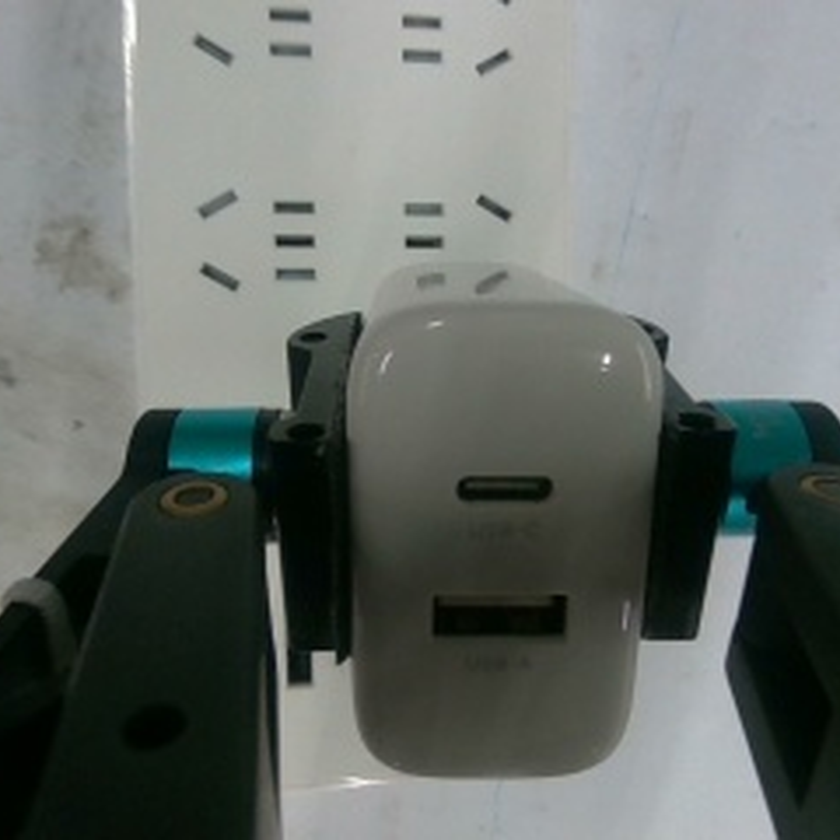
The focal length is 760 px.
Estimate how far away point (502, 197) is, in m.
0.152
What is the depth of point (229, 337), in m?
0.146
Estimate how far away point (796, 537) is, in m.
0.070
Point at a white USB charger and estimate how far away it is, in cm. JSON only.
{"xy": [491, 540], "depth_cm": 8.5}
